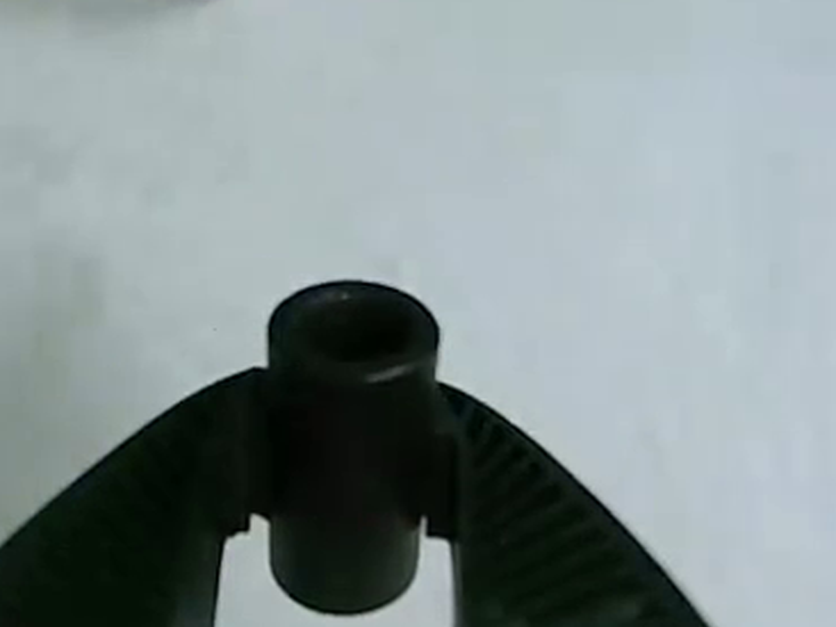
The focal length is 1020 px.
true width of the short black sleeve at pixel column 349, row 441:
23 mm
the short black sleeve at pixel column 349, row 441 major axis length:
43 mm
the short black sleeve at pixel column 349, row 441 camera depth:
119 mm
